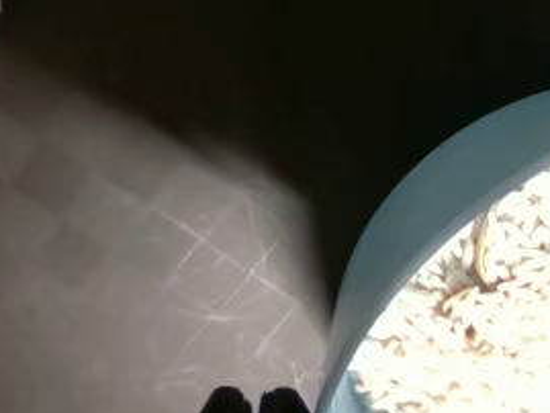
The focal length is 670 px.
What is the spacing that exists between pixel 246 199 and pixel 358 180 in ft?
0.073

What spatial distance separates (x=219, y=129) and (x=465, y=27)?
4.8cm

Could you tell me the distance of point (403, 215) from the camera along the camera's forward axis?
0.393 ft

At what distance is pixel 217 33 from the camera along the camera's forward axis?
0.384 feet

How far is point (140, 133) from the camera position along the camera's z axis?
12.4cm

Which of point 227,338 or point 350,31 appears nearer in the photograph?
point 350,31

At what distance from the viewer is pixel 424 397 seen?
13.4 centimetres

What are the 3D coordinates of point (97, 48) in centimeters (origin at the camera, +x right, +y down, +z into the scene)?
(-3.2, -2.8, 11.7)

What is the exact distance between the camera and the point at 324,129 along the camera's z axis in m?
0.125

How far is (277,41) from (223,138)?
2.0 centimetres

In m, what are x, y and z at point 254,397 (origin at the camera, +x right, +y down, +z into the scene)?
(-0.005, 0.043, 0.149)

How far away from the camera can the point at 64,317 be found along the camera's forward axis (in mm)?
139

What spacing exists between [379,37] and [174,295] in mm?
65

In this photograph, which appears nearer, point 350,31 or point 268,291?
point 350,31

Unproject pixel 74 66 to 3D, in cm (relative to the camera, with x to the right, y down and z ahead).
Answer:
(-3.6, -2.5, 11.8)

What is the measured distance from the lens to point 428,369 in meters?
0.131

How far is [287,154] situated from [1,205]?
2.24 inches

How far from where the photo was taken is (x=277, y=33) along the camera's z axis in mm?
118

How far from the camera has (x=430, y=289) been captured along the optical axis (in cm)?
12.5

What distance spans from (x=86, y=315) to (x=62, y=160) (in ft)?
0.114
